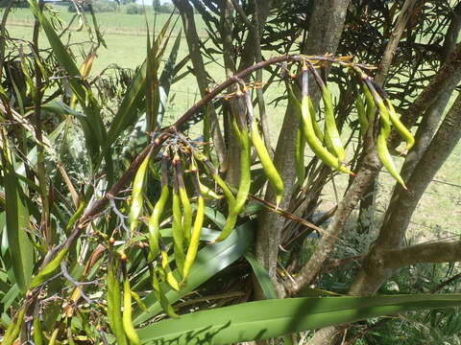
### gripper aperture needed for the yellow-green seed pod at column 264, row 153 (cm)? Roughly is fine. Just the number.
1

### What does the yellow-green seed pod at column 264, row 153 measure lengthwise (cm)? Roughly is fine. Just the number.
12

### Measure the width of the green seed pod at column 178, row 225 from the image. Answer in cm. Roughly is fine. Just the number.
1

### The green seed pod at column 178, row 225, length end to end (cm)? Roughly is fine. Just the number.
13

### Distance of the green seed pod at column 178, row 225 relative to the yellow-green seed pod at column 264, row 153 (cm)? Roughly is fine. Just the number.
12

